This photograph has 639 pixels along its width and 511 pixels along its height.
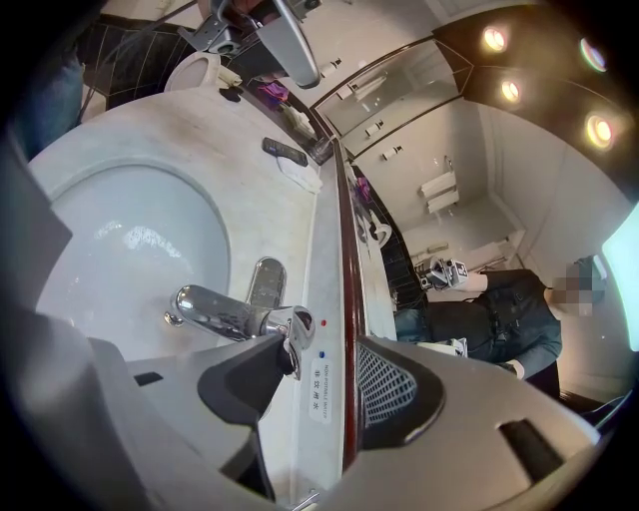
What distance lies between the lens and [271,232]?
32.0 centimetres

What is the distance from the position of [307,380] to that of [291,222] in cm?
34.9

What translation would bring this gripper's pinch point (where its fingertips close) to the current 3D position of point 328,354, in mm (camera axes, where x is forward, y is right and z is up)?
(104, 19, -101)

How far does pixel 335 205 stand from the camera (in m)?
0.412

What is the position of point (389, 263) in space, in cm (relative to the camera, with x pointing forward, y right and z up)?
(180.9, 87.2, -9.8)

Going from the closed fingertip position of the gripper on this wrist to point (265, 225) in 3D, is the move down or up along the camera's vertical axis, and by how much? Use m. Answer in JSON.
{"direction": "up", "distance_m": 0.121}

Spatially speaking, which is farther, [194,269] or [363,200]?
[363,200]

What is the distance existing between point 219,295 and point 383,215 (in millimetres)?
1773

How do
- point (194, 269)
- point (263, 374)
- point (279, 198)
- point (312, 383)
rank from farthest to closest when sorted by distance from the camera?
point (279, 198) > point (194, 269) > point (312, 383) > point (263, 374)

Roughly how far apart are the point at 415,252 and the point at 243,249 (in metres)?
1.850

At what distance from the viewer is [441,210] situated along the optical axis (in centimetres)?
141.4

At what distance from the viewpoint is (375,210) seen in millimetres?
1570

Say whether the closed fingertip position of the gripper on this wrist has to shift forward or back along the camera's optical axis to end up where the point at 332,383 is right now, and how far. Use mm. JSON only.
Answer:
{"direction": "forward", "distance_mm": 73}

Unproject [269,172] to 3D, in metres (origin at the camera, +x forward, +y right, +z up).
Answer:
(0.390, -0.150, 0.243)

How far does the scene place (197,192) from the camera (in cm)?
23.2

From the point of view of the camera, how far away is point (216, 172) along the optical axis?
0.258 metres

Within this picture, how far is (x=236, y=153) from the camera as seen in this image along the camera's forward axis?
317mm

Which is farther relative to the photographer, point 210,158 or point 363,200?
point 363,200

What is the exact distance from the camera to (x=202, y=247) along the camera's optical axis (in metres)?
0.252

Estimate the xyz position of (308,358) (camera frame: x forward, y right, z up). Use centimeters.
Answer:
(23.2, -2.3, -17.8)

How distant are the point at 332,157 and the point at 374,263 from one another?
60.8 cm

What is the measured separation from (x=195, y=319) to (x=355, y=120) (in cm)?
152.0

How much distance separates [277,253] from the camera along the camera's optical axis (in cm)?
31.0

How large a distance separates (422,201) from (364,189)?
709 millimetres

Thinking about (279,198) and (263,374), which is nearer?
(263,374)

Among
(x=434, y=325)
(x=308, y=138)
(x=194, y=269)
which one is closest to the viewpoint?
(x=194, y=269)

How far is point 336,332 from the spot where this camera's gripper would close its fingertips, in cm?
13.7
